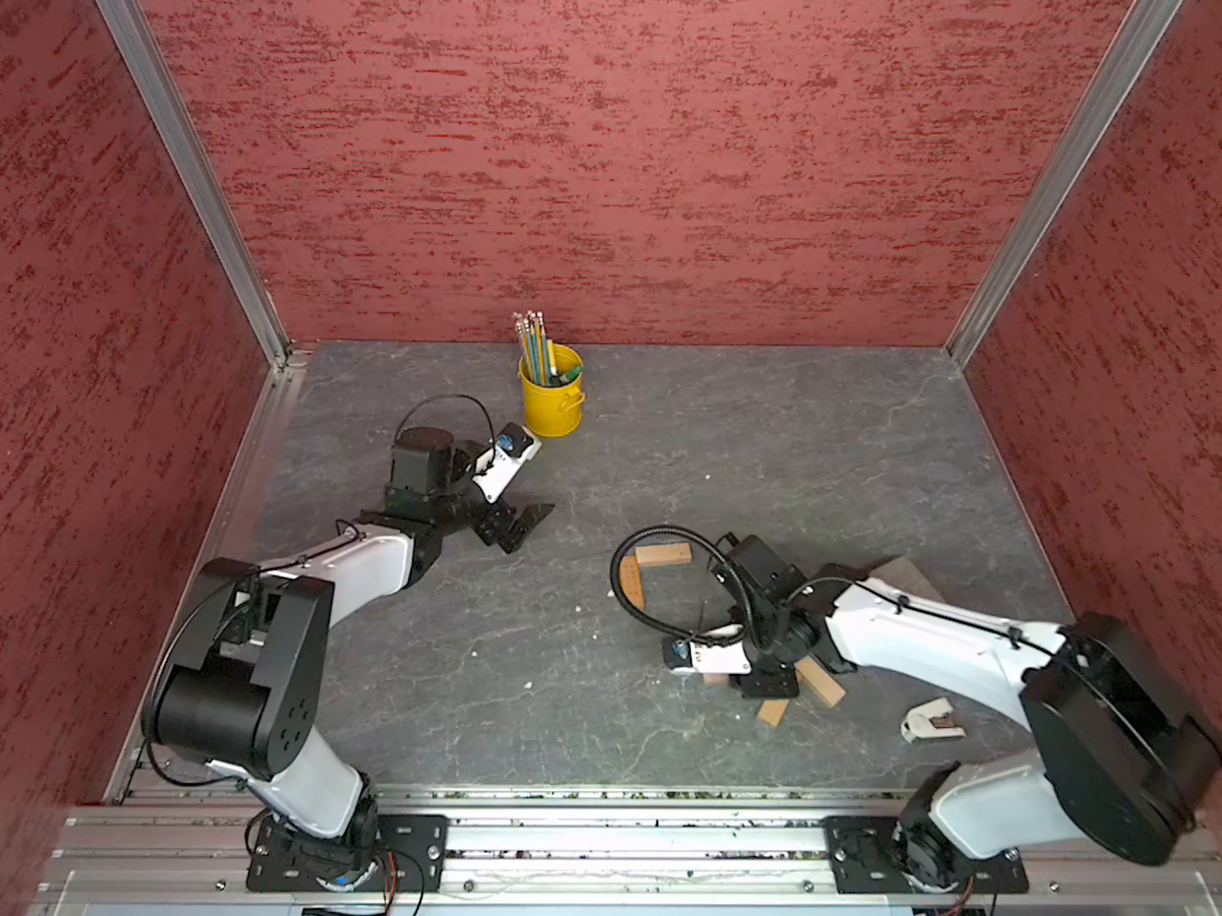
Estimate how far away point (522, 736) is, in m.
0.836
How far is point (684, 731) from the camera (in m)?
0.841
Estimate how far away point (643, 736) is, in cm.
83.7
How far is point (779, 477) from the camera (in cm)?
107.3
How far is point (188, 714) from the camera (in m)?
0.462
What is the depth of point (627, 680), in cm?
88.0
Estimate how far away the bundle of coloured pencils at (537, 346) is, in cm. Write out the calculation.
Real size ≈ 11.2 cm
Edge pixels: (530, 309), (544, 384)
Size in the image = √((544 − 530)² + (384 − 309)²) = 76 px
Focal length ≈ 710 px
Depth = focal length × real size ÷ size in the image = 710 × 11.2 ÷ 76 = 104.6 cm
